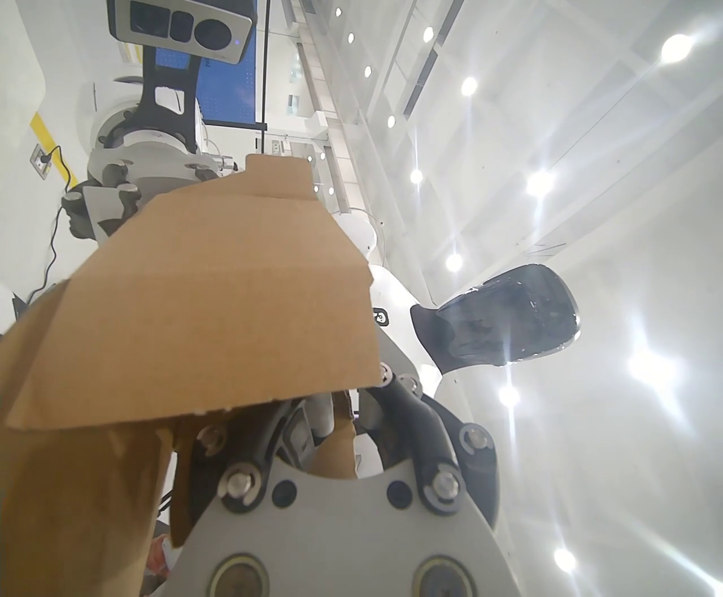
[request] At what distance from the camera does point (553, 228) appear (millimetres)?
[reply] 3466mm.
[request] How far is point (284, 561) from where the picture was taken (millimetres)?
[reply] 48mm.
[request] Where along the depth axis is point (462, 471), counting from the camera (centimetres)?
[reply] 7cm.
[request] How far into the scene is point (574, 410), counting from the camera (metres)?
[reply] 3.20m.
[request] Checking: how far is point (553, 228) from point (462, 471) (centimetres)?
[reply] 449cm.
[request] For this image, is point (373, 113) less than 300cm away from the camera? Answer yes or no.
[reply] No.
